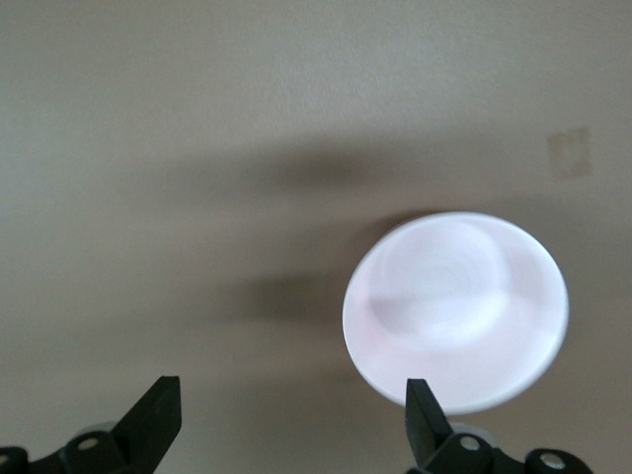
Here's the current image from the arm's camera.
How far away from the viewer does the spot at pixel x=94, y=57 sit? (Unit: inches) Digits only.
8.7

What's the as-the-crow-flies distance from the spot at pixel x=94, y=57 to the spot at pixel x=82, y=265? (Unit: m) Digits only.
0.132

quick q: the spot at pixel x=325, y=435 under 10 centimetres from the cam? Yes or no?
No

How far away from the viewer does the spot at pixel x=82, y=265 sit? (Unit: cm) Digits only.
25.8

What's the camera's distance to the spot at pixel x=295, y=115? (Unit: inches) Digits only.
8.8

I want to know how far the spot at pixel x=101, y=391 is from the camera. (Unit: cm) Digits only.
28.9

